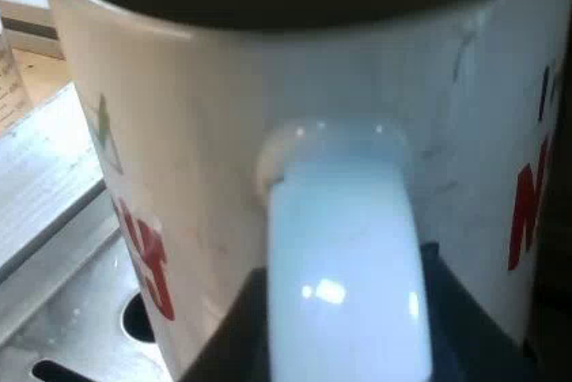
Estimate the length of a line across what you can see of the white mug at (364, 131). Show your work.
Actual size ≈ 7.4 cm
Edges: (80, 93), (547, 157)
Apparent size = √((547 − 80)² + (157 − 93)²) = 471 px
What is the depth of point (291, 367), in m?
0.080
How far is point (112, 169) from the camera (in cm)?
12.7
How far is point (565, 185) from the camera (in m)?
0.184
